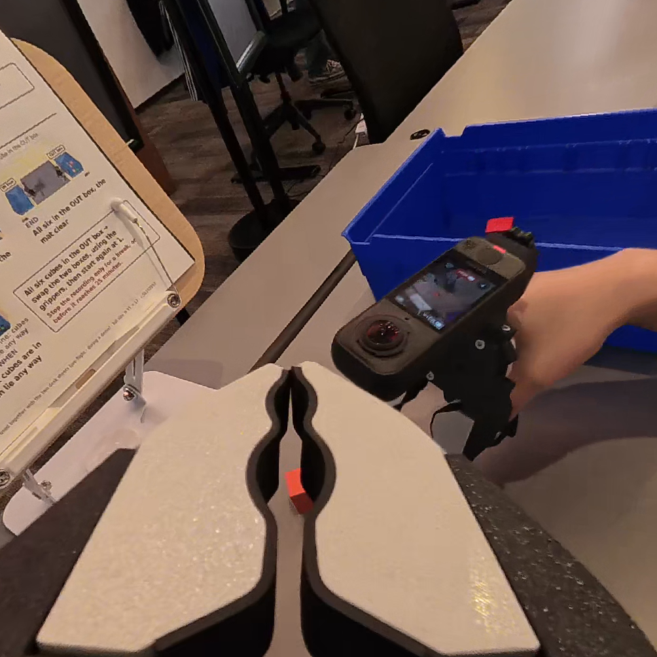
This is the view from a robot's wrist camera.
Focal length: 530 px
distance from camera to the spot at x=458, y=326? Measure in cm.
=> 26.7 centimeters
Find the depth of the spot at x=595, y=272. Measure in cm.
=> 34.1 centimeters
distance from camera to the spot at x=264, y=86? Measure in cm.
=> 429.2 centimeters
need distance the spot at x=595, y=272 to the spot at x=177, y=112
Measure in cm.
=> 493.6 centimeters
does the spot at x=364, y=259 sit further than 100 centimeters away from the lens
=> no
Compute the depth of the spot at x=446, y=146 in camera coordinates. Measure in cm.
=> 64.0 centimeters
